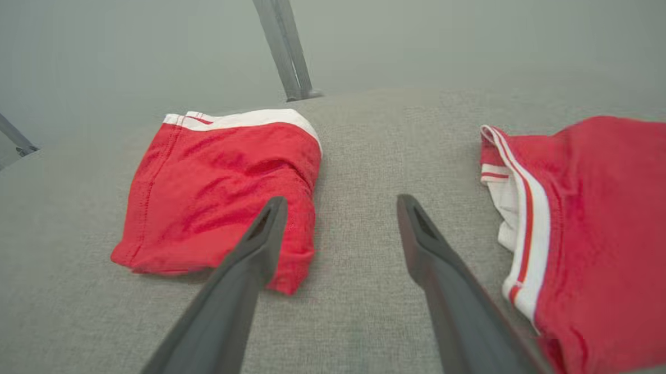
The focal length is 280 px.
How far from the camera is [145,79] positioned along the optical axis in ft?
2.097

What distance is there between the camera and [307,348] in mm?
165

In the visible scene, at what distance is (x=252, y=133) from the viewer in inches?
9.22

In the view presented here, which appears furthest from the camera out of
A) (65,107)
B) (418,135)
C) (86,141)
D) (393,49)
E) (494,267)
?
(65,107)

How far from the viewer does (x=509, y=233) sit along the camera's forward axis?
0.180m

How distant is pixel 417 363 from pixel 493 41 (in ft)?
1.986

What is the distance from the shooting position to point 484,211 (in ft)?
0.660

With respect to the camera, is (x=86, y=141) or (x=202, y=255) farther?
(x=86, y=141)

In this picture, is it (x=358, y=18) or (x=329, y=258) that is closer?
(x=329, y=258)

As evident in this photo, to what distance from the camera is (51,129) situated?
787 mm

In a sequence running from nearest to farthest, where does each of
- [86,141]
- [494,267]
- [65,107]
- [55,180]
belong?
[494,267] < [55,180] < [86,141] < [65,107]

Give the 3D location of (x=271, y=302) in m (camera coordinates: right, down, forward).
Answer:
(-0.041, 0.078, 0.187)

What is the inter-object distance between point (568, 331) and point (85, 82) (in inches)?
37.93

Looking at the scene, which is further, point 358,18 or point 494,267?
point 358,18

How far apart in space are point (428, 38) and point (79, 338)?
64.8 cm

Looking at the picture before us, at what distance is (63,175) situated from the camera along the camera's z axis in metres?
0.369

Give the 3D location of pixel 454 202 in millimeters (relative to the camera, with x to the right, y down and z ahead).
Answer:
(92, 12, 211)

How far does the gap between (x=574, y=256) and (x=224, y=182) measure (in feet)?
0.754

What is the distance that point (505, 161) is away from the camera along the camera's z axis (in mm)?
196

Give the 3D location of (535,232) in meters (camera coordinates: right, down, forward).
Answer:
(0.117, 0.027, 0.159)

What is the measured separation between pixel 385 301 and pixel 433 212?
7.6 centimetres

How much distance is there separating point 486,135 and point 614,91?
194mm

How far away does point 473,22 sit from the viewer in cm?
51.1
